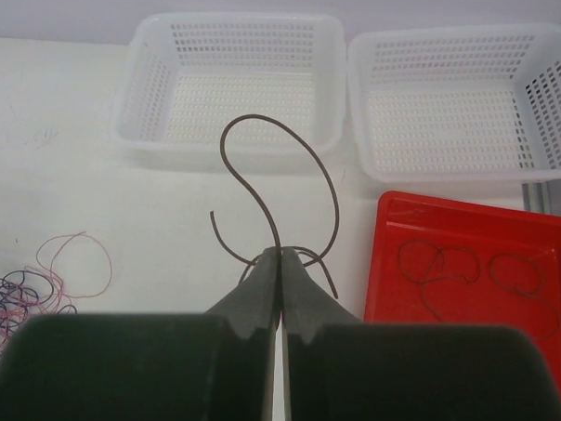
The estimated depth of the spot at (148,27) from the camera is 61.8 cm.
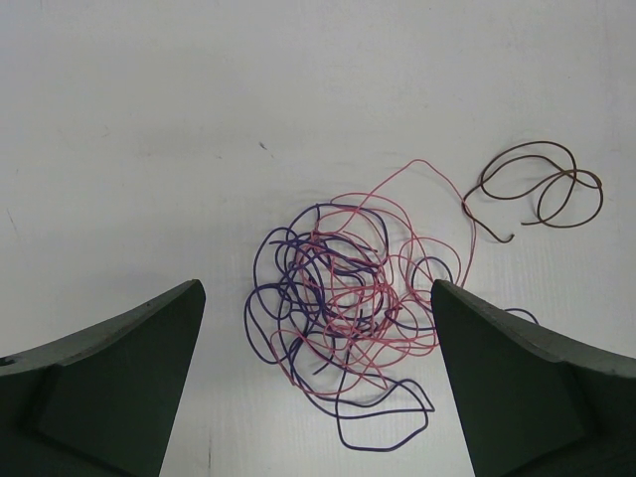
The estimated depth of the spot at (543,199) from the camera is 31.4 cm.
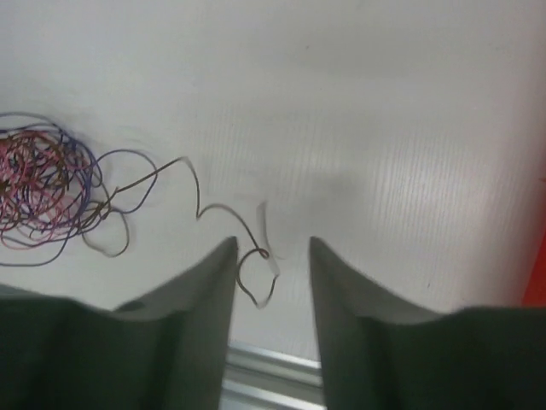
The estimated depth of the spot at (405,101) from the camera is 25.8 cm.
